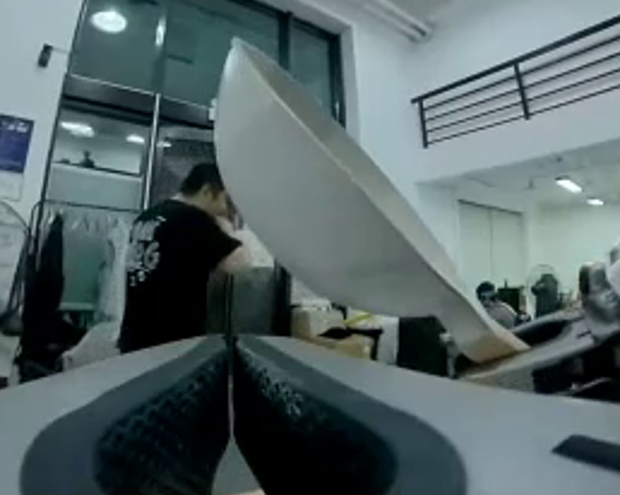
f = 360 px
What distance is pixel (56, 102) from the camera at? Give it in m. 2.534
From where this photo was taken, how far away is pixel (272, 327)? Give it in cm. 456.0
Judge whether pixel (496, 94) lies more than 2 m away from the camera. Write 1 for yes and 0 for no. 1
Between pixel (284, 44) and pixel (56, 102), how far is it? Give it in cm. 346.9
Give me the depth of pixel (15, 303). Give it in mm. 2331
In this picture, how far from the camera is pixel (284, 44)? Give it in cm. 480.1
